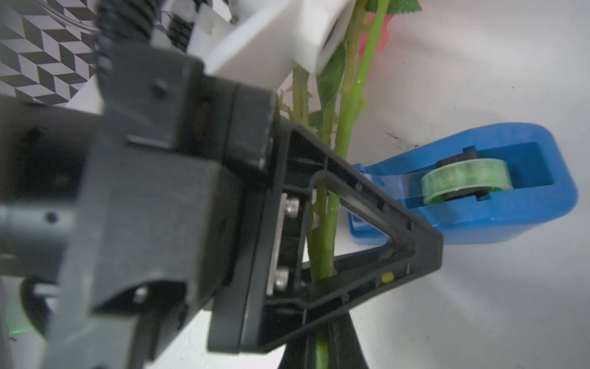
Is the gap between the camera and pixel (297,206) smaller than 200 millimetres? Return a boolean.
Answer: True
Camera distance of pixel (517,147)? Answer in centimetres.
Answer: Approximately 11.1 centimetres
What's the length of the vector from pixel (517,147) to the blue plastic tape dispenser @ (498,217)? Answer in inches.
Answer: Approximately 1.5 inches
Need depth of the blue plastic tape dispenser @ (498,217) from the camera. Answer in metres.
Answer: Approximately 0.104 metres
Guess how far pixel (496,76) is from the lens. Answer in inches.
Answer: Approximately 6.7 inches
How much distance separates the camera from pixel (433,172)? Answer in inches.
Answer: Approximately 4.7 inches
